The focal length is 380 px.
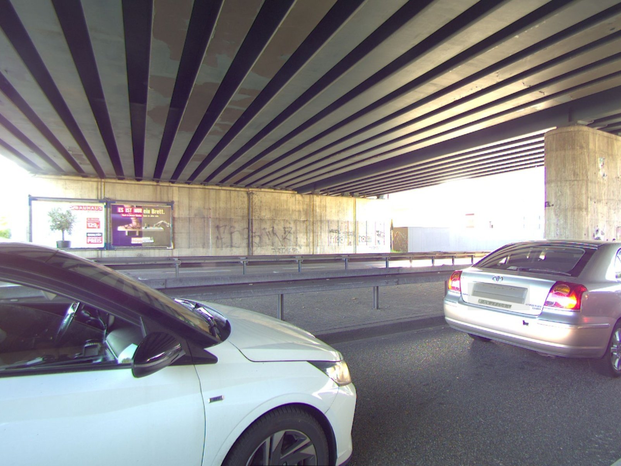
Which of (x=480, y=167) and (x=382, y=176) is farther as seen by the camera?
(x=382, y=176)

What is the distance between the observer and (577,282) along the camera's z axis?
161 inches

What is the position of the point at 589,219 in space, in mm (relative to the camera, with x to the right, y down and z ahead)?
(9028, -430, 12789)

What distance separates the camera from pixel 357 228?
108 ft

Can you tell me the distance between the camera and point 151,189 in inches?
937

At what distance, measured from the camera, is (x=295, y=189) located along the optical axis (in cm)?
2988

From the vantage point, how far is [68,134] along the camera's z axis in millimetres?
14113

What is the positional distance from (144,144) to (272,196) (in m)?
13.4

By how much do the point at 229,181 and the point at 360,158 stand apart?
11.3 m

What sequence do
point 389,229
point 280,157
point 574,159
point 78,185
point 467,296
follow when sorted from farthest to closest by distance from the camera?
point 389,229 → point 78,185 → point 280,157 → point 574,159 → point 467,296

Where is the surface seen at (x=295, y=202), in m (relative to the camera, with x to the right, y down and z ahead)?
(-1.19, -2.26, 29.55)

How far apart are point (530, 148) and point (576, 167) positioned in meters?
5.58

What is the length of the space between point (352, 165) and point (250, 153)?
620 centimetres

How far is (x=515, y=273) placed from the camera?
442 cm

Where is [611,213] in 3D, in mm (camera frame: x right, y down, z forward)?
(10375, -640, 13665)

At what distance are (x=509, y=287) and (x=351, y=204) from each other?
2843cm

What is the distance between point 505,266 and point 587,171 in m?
10.8

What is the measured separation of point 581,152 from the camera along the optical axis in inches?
493

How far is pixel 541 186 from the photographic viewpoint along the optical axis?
43.2 ft

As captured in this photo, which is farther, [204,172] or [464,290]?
[204,172]

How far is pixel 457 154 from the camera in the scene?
18820 mm

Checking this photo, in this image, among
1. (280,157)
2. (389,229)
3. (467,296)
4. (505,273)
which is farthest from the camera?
(389,229)

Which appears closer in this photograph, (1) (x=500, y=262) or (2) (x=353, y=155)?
(1) (x=500, y=262)
